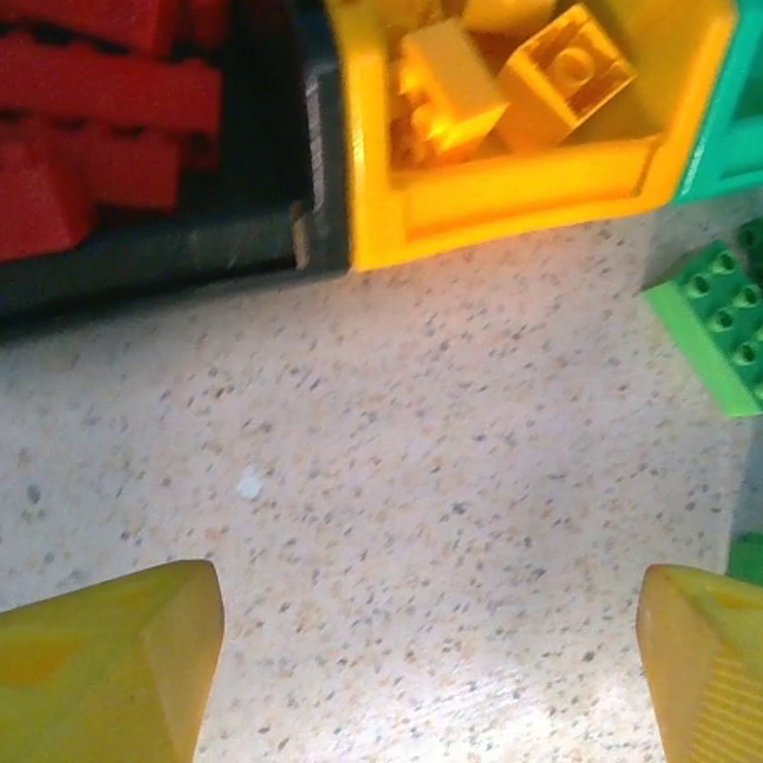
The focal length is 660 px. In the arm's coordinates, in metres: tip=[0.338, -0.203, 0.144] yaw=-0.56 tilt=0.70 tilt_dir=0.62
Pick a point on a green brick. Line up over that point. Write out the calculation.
Green brick: at (711, 309)
Spot straight below the gripper: (309, 524)
Gap right in the image: about 0.148 m
Gap up in the image: about 0.080 m
Image right, in the arm's axes = (cos(yaw), sin(yaw)) = (cos(-0.56), sin(-0.56)) = (0.847, -0.531)
Image up, in the arm's axes = (-sin(yaw), cos(yaw)) = (0.531, 0.847)
Move = gap right * image right + gap up * image up = 0.148 * (0.847, -0.531) + 0.080 * (0.531, 0.847) = (0.168, -0.011) m
Target = tip + move = (0.338, -0.203) + (0.168, -0.011) = (0.506, -0.214) m
Distance to move = sqrt(0.168^2 + (-0.011)^2) = 0.168 m
Lined up before moving (within 0.02 m)? 0.168 >= 0.02, so no
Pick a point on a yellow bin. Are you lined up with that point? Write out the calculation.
Yellow bin: at (666, 9)
Spot straight below the gripper: (309, 524)
Gap right in the image: about 0.098 m
Gap up in the image: about 0.163 m
Image right, in the arm's axes = (cos(yaw), sin(yaw)) = (cos(-0.56), sin(-0.56)) = (0.847, -0.531)
Image up, in the arm's axes = (-sin(yaw), cos(yaw)) = (0.531, 0.847)
Move = gap right * image right + gap up * image up = 0.098 * (0.847, -0.531) + 0.163 * (0.531, 0.847) = (0.170, 0.086) m
Target = tip + move = (0.338, -0.203) + (0.170, 0.086) = (0.508, -0.117) m
Distance to move = sqrt(0.170^2 + 0.086^2) = 0.191 m
Lined up (within 0.02 m)? 0.191 >= 0.02, so no
